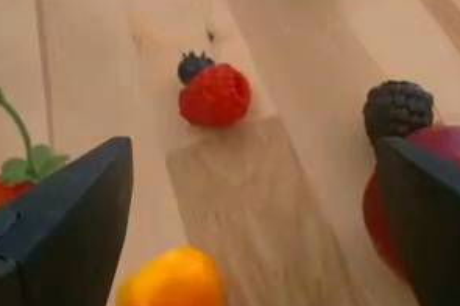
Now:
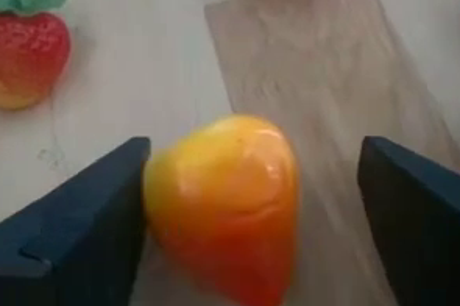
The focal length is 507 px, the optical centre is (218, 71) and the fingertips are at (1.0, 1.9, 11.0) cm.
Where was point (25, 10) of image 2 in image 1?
[38, 176]
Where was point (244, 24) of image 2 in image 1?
[193, 166]
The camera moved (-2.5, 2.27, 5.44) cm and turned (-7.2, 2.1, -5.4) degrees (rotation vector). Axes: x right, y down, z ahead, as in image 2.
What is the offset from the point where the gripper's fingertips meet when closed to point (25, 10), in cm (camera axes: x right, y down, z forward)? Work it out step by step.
Match in image 1: (38, 176)
Lens distortion: small
With the camera's turn undone = (38, 176) rotated by (7.2, -2.1, 5.4) degrees = (14, 94)
Shift in y = 94 - 10 = 84 px
Pixels from centre = 94 - 71 = 23 px
Depth = (focal length * move down - pixels from centre * move ahead) / shift = (507 * 2.27 - 23 * 5.44) / 84 = (1150.89 - 125.12) / 84 = 1025.77 / 84 = 12.2 cm
Right of the camera = (x - centre x) * depth / focal length = (25 - 218) * 12.2 / 507 = -4.6 cm
Down from the camera = (y - centre y) * depth / focal length = (10 - 71) * 12.2 / 507 = -1.5 cm
Offset = (right, down, depth) - fingertips = (-4.6, -1.5, 12.2) - (1.0, 1.9, 11.0) = (-5.6, -3.4, 1.2) cm
Would the fingertips close on that exact spot? no
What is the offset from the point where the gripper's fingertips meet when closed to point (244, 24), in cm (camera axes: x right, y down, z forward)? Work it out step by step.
Match in image 1: (193, 166)
Lens distortion: small
With the camera's turn undone = (193, 166) rotated by (7.2, -2.1, 5.4) degrees = (169, 98)
Shift in x = 169 - 244 = -75 px
Pixels from centre = 169 - 218 = -49 px
Depth = (focal length * move right - pixels from centre * move ahead) / shift = (507 * (-2.5) - (-49) * 5.44) / (-75) = (-1267.5 - (-266.56)) / (-75) = -1000.94 / (-75) = 13.3 cm
Right of the camera = (x - centre x) * depth / focal length = (244 - 218) * 13.3 / 507 = 0.7 cm
Down from the camera = (y - centre y) * depth / focal length = (24 - 71) * 13.3 / 507 = -1.2 cm
Offset = (right, down, depth) - fingertips = (0.7, -1.2, 13.3) - (1.0, 1.9, 11.0) = (-0.3, -3.1, 2.3) cm
Would the fingertips close on that exact spot? no
